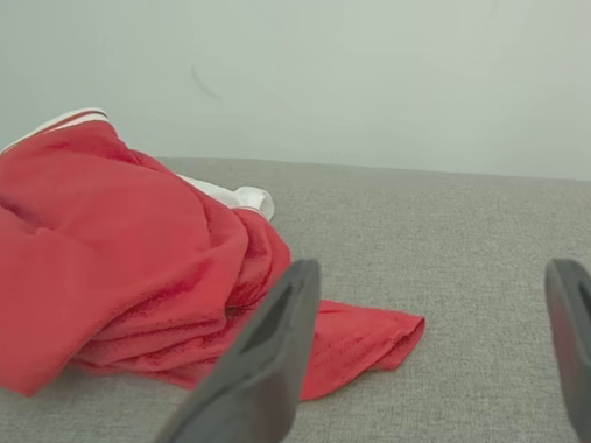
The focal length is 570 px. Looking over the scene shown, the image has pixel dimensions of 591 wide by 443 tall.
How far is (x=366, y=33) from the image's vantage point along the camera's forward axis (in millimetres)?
570

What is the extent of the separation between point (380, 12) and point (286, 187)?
9.62 inches

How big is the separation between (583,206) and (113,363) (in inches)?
11.95

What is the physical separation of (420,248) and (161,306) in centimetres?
15.2

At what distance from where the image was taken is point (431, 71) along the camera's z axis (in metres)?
0.57

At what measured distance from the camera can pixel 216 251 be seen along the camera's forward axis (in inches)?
10.19

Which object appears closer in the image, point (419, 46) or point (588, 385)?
point (588, 385)

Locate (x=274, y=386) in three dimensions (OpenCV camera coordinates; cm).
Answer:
(-0.3, 2.4, 8.5)

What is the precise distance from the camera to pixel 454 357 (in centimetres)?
25.1

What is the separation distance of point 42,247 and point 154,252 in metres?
0.04

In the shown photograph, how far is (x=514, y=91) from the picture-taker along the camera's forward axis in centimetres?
56.2

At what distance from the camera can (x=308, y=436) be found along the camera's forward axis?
0.749 ft

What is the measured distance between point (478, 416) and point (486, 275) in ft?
0.32

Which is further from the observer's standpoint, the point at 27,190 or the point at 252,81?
the point at 252,81

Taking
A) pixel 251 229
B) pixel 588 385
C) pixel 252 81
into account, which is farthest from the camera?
pixel 252 81

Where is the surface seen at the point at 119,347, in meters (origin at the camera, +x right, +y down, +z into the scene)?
(-0.069, 0.051, 0.249)

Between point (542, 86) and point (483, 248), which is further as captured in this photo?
point (542, 86)

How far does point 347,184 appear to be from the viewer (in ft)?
1.38

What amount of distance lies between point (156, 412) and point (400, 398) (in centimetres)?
9.9

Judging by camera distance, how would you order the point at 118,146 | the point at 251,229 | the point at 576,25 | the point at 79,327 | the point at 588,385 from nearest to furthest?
the point at 588,385 → the point at 79,327 → the point at 251,229 → the point at 118,146 → the point at 576,25

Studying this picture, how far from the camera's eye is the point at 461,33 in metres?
0.55

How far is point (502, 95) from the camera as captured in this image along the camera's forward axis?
566 millimetres

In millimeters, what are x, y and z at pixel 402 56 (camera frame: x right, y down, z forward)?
(106, -168, 572)
